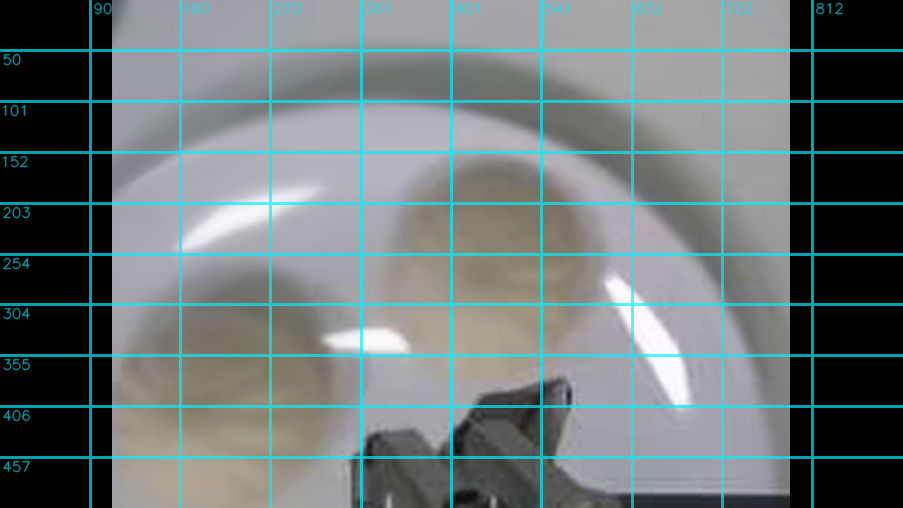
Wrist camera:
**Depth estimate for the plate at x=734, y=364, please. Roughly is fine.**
16 in

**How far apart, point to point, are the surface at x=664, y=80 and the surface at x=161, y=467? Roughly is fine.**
10 in

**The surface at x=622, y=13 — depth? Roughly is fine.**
16 in

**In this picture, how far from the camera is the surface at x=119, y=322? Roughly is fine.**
17 in

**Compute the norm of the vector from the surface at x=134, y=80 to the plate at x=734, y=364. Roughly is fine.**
11 in

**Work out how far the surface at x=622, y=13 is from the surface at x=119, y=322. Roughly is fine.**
9 in

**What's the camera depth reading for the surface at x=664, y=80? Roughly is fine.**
16 in

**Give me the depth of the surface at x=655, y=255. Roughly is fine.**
16 in

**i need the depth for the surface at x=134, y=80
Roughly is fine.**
18 in

